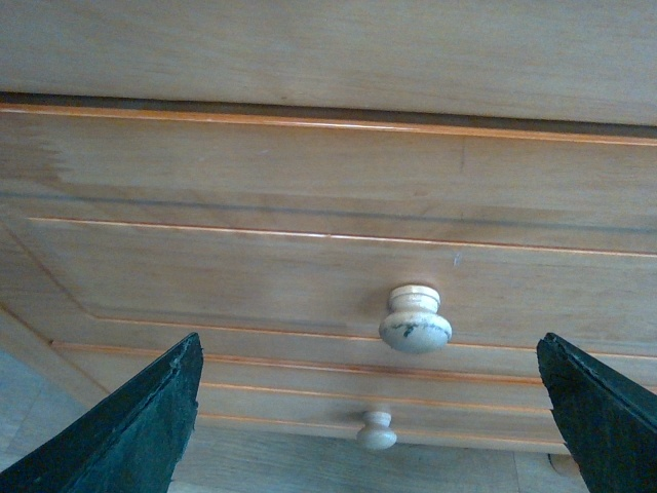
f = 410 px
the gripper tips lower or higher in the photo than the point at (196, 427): higher
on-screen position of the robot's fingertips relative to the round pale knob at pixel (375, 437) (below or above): above
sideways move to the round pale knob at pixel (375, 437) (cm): 2.0 to the right
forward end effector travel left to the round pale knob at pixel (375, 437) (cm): 8.6
